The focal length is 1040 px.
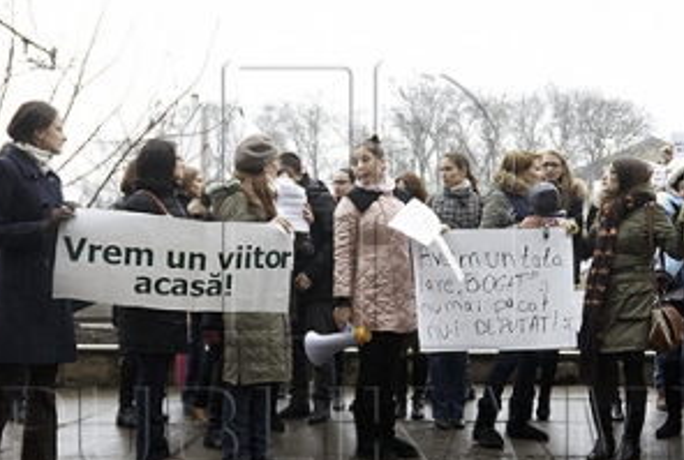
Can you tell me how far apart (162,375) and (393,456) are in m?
1.56

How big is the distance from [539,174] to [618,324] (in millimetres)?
1725

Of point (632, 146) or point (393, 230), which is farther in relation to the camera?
point (632, 146)

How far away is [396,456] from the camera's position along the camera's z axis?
663 centimetres

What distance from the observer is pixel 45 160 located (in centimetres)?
554

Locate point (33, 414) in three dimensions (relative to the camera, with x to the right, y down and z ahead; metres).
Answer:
(-1.62, 0.98, 5.51)

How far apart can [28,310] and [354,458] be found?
7.97 ft

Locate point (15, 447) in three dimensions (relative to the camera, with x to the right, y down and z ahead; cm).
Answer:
(-235, 157, 755)

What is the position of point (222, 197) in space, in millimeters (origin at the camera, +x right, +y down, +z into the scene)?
(-720, -196, 6359)

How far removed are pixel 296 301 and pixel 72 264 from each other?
9.25ft

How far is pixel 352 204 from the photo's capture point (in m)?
6.59

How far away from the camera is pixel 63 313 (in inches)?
215

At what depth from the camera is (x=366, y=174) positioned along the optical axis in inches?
263

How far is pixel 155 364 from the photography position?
20.7ft

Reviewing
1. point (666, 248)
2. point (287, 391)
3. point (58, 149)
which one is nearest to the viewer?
point (58, 149)

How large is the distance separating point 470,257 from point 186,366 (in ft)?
10.1

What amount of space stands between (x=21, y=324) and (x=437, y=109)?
47605mm

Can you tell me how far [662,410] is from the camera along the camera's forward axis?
8700 mm

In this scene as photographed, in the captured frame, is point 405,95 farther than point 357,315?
Yes

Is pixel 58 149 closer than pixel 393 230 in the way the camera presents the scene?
Yes

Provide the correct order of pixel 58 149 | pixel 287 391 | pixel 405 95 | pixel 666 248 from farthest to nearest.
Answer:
1. pixel 405 95
2. pixel 287 391
3. pixel 666 248
4. pixel 58 149

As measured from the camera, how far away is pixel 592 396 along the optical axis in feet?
21.9

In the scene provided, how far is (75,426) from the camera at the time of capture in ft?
27.2
